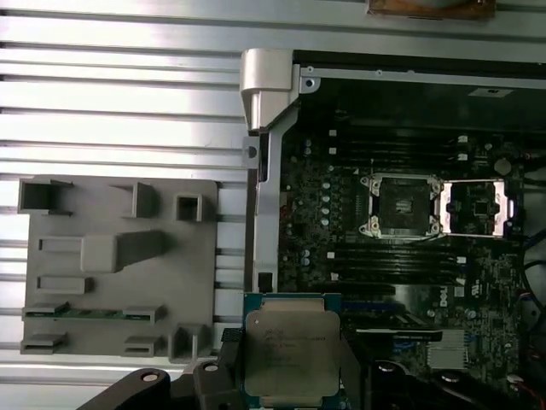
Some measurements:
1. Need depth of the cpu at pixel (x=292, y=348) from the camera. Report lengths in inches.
5.9in
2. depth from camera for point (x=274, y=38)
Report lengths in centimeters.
41.3cm
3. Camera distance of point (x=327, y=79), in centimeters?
24.6cm
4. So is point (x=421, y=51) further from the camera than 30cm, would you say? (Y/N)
Y
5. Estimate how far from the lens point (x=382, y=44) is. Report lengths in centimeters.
41.7cm
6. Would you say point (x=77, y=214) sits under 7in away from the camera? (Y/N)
N
